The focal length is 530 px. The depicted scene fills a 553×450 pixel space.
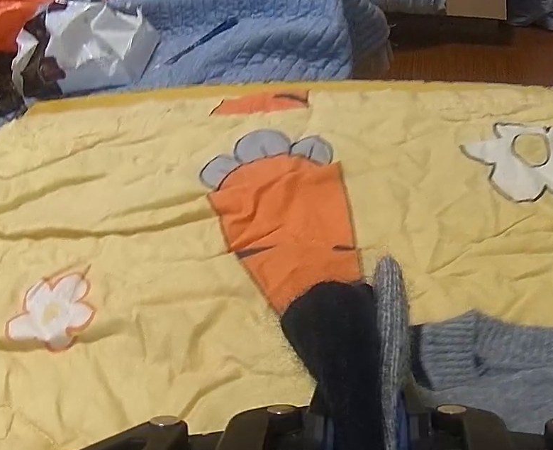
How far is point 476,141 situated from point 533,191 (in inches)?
2.54

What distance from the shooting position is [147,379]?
0.268 m

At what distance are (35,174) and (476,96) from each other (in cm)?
38.3

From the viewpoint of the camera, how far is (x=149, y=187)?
0.384 meters

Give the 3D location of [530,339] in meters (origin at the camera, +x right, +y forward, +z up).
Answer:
(0.132, 0.250, -0.060)

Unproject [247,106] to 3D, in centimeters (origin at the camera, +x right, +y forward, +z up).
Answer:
(-2.6, 44.8, 10.1)

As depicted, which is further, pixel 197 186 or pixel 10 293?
pixel 197 186

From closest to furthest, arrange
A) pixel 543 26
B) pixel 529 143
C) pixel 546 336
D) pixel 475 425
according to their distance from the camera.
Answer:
pixel 475 425 → pixel 546 336 → pixel 529 143 → pixel 543 26

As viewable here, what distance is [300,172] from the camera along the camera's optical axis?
0.368 m

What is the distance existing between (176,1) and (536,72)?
130.3 cm

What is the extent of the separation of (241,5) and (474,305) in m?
0.491

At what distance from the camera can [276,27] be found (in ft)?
1.873

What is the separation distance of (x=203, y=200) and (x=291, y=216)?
62 mm

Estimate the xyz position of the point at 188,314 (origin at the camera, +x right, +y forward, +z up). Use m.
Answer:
(-0.051, 0.295, -0.049)

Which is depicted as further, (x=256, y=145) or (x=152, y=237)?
(x=256, y=145)

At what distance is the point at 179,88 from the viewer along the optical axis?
515mm

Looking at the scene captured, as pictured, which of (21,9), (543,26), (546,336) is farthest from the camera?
(543,26)

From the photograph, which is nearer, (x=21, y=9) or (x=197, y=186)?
(x=197, y=186)

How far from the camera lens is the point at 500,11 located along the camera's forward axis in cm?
150.6

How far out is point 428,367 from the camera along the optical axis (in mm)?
247

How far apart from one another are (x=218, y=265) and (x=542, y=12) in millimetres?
1881

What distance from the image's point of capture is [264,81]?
0.544 metres

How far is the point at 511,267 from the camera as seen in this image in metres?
0.292
